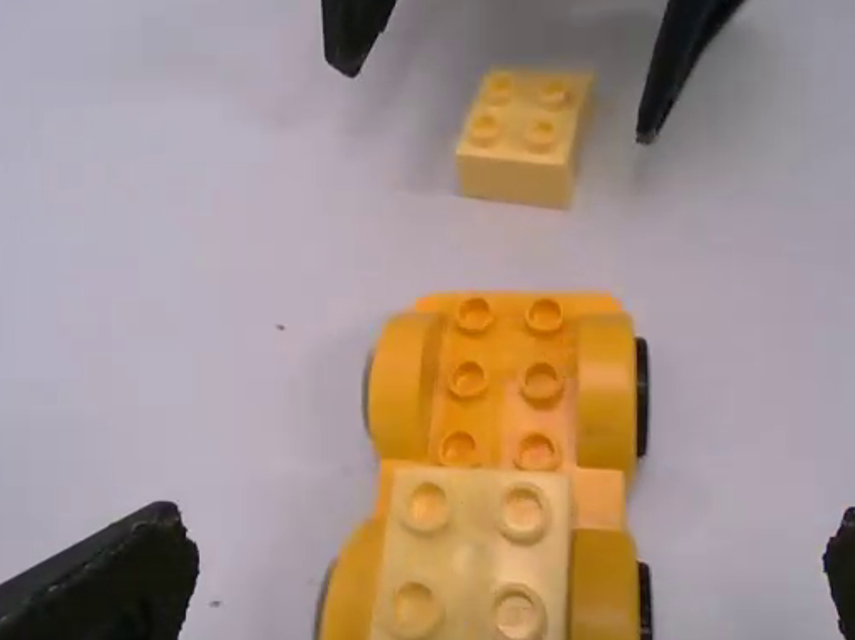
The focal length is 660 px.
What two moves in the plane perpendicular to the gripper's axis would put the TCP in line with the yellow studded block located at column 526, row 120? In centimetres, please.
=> right 0.6cm, then up 3.7cm
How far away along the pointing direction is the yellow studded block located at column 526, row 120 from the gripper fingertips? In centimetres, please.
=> 11.9cm
